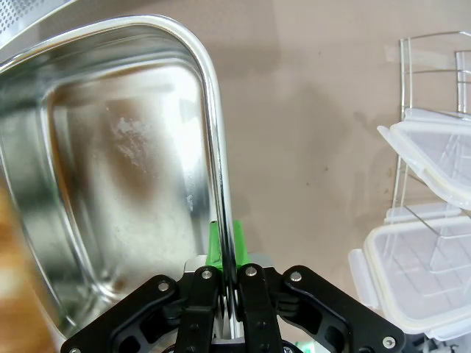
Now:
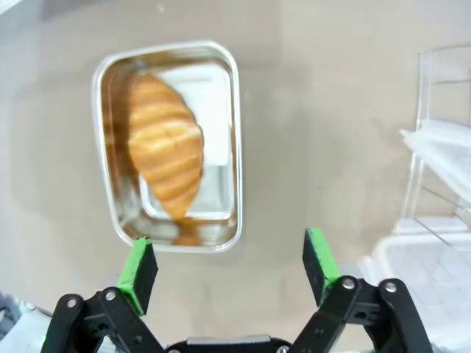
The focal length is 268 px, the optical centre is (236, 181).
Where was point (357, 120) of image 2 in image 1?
[339, 115]
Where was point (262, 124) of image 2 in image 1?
[245, 128]
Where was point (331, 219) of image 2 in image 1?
[321, 212]
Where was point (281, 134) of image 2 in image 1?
[265, 136]
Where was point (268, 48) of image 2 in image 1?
[244, 53]
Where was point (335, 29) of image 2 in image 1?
[310, 26]
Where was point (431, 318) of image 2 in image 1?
[420, 306]
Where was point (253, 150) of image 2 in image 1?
[239, 153]
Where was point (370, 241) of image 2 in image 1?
[362, 230]
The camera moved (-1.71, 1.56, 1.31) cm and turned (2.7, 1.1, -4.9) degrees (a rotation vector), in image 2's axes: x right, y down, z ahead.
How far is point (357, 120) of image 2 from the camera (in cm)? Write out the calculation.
Match in image 1: (339, 115)
Lens distortion: too large to triangulate
Depth ~ 25.2 cm
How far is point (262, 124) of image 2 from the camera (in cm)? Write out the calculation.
Match in image 1: (245, 128)
Lens distortion: small
Corrected for the turn = (245, 128) rotated by (-2.7, -1.1, 4.9) degrees = (244, 142)
Disparity in x = 244 - 262 = -18 px
Pixels from centre = 244 - 236 = 8 px
Depth = (focal length * move right - pixels from centre * move ahead) / disparity = (268 * (-1.71) - 8 * 1.31) / (-18) = (-458.28 - 10.48) / (-18) = -468.76 / (-18) = 26.0 cm
